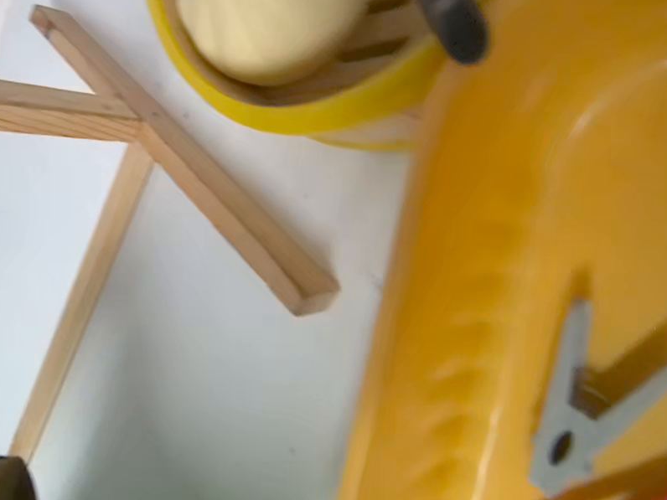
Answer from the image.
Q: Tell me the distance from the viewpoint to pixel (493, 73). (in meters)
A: Around 0.148 m.
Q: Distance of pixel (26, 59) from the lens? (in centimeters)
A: It's about 38.2 cm away.
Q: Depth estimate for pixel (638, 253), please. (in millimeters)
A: Depth: 183 mm.
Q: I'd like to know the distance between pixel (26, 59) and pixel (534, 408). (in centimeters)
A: 38.8 cm or so.
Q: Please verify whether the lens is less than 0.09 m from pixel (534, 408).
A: no
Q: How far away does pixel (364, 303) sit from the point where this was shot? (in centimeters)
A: It's about 23.6 cm away.
